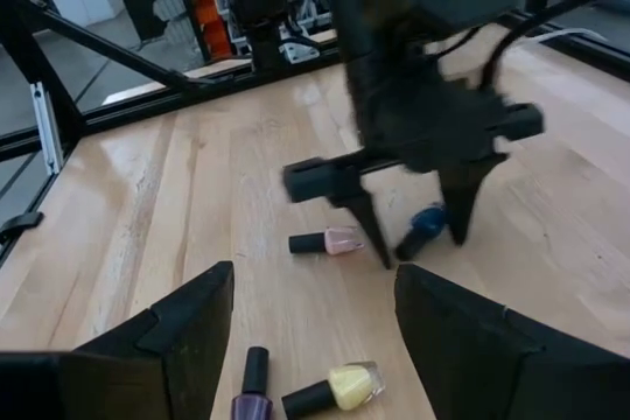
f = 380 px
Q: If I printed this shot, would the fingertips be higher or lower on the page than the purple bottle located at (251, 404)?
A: higher
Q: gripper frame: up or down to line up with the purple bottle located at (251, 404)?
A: down
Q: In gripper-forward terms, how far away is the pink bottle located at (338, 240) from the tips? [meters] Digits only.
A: 0.189
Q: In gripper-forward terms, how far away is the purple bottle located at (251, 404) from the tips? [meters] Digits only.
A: 0.077
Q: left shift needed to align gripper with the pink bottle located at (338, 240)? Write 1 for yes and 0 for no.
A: 0
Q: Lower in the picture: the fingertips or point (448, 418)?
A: point (448, 418)
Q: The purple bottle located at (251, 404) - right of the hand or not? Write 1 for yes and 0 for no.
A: 0
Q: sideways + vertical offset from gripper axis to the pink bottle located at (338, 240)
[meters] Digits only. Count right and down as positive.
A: (0.042, 0.077)
